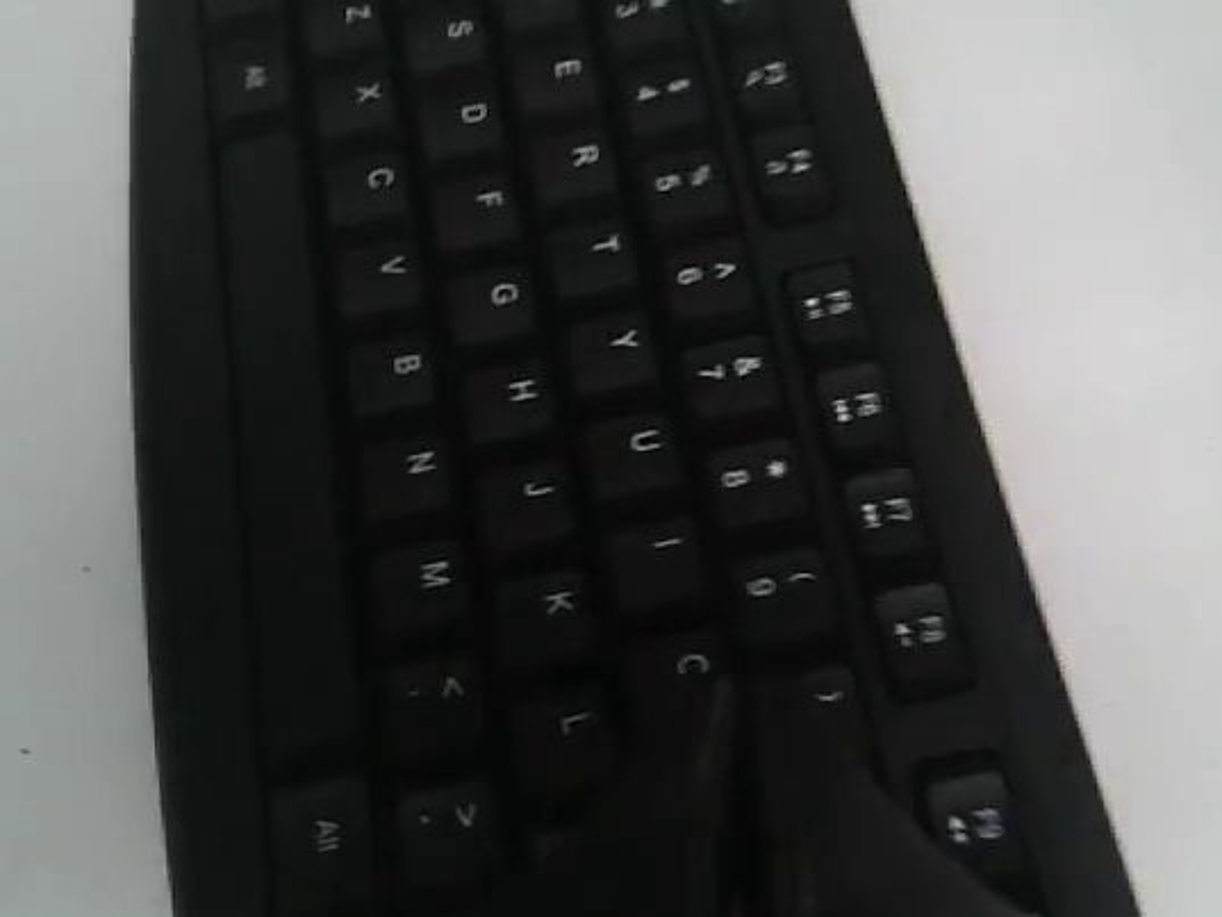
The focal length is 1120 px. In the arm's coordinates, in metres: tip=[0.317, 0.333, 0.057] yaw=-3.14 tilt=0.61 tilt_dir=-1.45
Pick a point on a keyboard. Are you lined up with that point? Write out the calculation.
Keyboard: pixel (558, 415)
Going straight down, the gripper lands at: (761, 805)
Offset right in the picture ≈ -0.034 m
Offset up in the picture ≈ 0.063 m
Picture right, in the arm's axes = (cos(yaw), sin(yaw)) = (cos(-3.14), sin(-3.14)) = (-1.000, -0.002)
Picture up, in the arm's axes = (-sin(yaw), cos(yaw)) = (0.002, -1.000)
Move = offset right · picture right + offset up · picture up = -0.034 · (-1.000, -0.002) + 0.063 · (0.002, -1.000) = (0.034, -0.063) m
New position = tip + move = (0.317, 0.333) + (0.034, -0.063) = (0.351, 0.270) m
Distance to move = √(0.034² + (-0.063)²) = 0.072 m
Lined up (within 0.02 m)? 0.072 ≥ 0.02, so no
